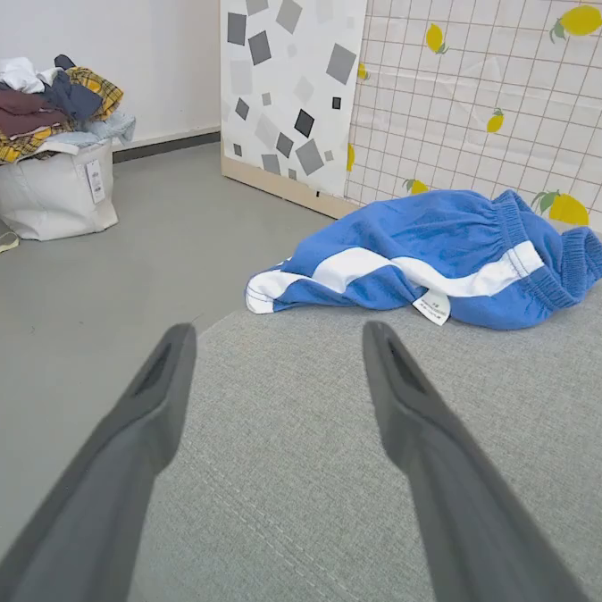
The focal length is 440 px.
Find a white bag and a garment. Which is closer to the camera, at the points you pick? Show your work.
White bag: at (38, 190), depth: about 111.1 cm
Garment: at (19, 110), depth: about 99.1 cm
Depths: 99.1 < 111.1
Answer: garment
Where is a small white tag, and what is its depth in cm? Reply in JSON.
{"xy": [431, 305], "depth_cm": 32.4}
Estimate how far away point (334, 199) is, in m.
1.301
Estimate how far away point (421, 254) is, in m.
0.362
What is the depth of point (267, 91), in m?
1.307
